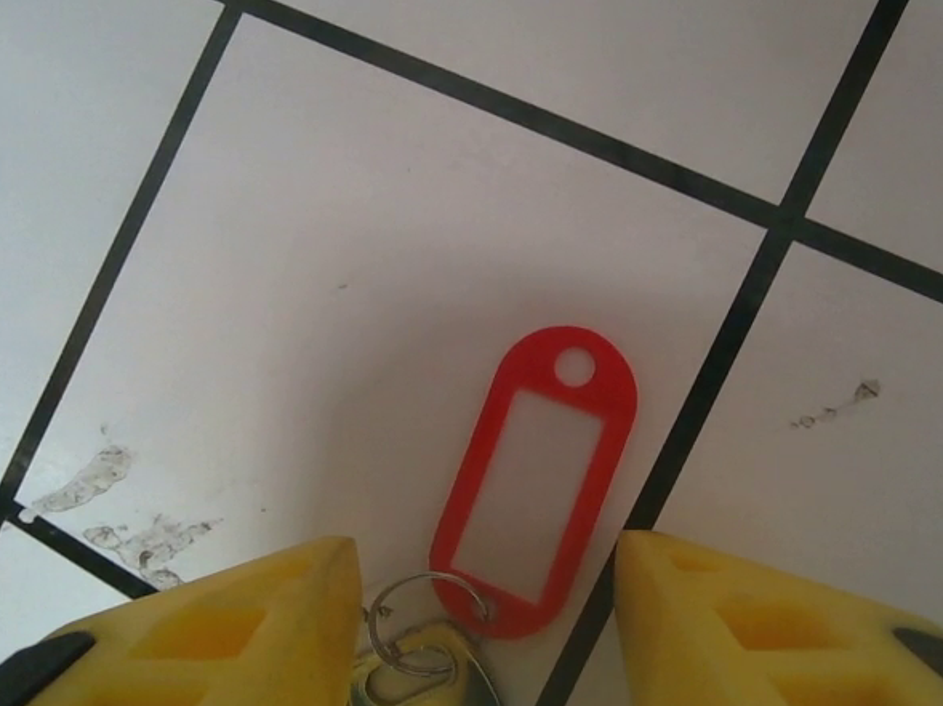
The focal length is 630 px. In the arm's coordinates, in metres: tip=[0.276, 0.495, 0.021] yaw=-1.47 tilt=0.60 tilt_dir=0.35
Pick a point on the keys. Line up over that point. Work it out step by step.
Keys: pixel (537, 479)
Where the gripper would land: (491, 558)
Error right in the image ≈ 0.008 m
Error up in the image ≈ 0.012 m
Image right, in the arm's axes = (cos(yaw), sin(yaw)) = (cos(-1.47), sin(-1.47)) = (0.101, -0.995)
Image up, in the arm's axes = (-sin(yaw), cos(yaw)) = (0.995, 0.101)
Move = error right × image right + error up × image up = 0.008 × (0.101, -0.995) + 0.012 × (0.995, 0.101) = (0.013, -0.007) m
New position = tip + move = (0.276, 0.495) + (0.013, -0.007) = (0.289, 0.488) m
Length of the move = √(0.013² + (-0.007)²) = 0.015 m
Lined up before moving (within 0.02 m)? 0.015 < 0.02, so yes
